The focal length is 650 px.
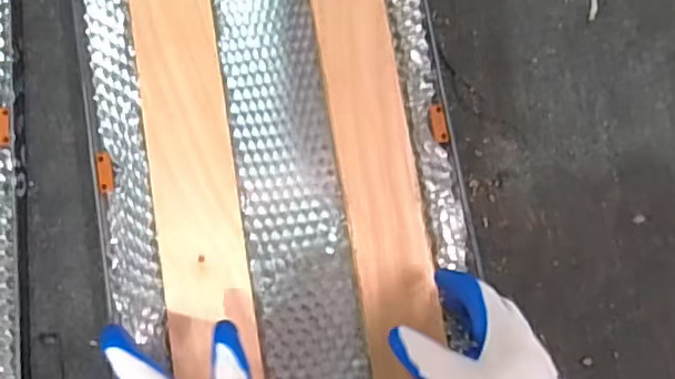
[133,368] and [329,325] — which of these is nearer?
[133,368]

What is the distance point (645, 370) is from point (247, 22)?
429 mm

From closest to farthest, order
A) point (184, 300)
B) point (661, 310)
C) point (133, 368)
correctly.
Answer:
point (133, 368)
point (184, 300)
point (661, 310)

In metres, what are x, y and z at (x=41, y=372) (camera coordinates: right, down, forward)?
(-0.235, 0.145, 0.495)

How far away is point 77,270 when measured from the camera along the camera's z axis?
50.6cm

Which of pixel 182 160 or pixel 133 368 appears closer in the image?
pixel 133 368

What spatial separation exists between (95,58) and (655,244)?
1.593 feet

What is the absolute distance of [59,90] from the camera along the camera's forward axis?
524 millimetres

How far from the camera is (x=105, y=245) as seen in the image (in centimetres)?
50.3

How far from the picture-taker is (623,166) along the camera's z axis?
567 millimetres

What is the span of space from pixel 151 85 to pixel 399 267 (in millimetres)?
248

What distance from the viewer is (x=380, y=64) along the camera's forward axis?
542 millimetres

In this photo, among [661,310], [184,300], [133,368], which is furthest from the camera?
[661,310]

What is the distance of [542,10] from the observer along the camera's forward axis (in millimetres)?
578

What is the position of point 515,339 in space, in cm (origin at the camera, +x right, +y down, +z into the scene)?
(11.0, 9.5, 42.6)

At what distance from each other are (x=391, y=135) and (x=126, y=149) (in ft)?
0.710

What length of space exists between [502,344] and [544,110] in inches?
9.02

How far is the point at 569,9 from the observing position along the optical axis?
1.907ft

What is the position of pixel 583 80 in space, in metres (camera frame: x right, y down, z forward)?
(0.206, -0.094, 0.576)

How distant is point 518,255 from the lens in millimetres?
551

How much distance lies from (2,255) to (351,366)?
0.291 metres

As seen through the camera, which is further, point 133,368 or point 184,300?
point 184,300

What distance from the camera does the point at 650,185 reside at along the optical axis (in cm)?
56.8
